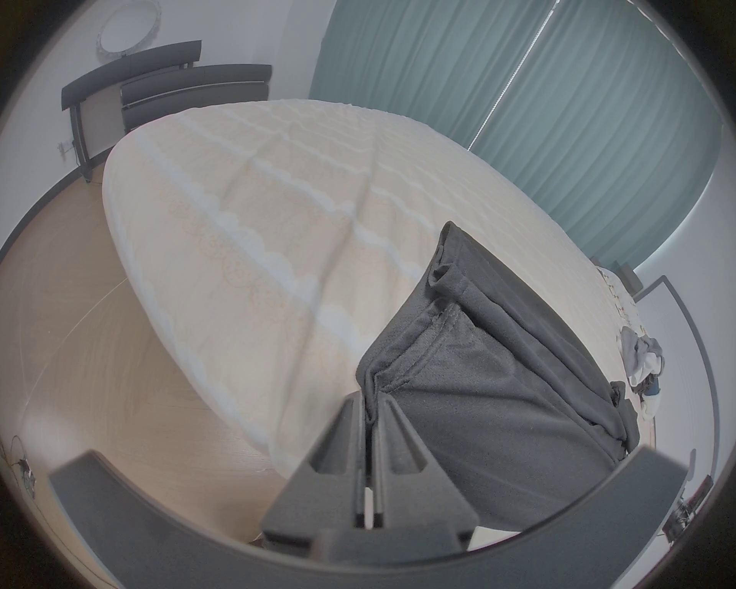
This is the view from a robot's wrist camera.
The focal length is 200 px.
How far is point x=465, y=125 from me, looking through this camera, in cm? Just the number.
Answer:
107.5
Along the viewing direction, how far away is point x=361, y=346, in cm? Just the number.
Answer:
10.7
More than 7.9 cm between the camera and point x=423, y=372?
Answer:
yes
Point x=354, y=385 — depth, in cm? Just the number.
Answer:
9.5
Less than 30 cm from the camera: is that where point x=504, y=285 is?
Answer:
yes
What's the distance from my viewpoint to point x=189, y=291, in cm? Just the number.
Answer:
8.9
